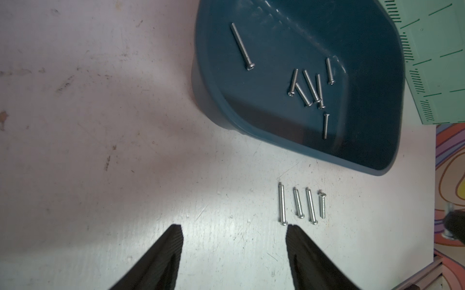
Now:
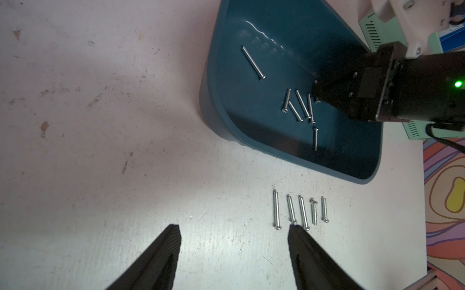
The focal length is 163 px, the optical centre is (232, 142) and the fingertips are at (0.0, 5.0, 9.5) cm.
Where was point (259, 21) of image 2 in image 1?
out of view
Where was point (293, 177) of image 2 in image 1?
[300, 168]
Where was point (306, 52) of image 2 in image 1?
[316, 25]
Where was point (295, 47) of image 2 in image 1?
[304, 19]
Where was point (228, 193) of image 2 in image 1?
[229, 188]
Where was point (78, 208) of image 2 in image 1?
[54, 212]
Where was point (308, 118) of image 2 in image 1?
[317, 102]
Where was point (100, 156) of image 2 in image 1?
[77, 151]
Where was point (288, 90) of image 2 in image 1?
[295, 71]
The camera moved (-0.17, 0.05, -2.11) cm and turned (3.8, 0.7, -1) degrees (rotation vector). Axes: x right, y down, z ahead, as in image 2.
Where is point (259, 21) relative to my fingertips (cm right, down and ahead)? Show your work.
Same point in image 1: out of view, so can't triangulate
Depth by eye ≈ 19.5 cm
Right of the camera ≈ 3.3 cm
Down from the camera ≈ -13.6 cm
From the fingertips = (right, down, depth) - fingertips = (3.3, -13.6, 19.5) - (0.0, 5.0, 9.5) = (3.3, -18.6, 10.0) cm
If I closed now, would that point be between the fingertips? no
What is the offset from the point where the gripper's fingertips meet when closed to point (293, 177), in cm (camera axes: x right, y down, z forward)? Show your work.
Same point in image 1: (300, 168)
Lens distortion: small
Without the rotation = (300, 168) rotated by (-3.8, -0.7, 1) degrees = (298, 180)
Parallax in x = 298 - 293 = 5 px, too small to triangulate
Depth by eye ≈ 22.5 cm
Right of the camera ≈ 8.5 cm
Down from the camera ≈ 4.5 cm
From the fingertips = (right, down, depth) - fingertips = (8.5, 4.5, 22.5) - (0.0, 5.0, 9.5) = (8.5, -0.5, 13.0) cm
If I closed now, would that point be between the fingertips? no
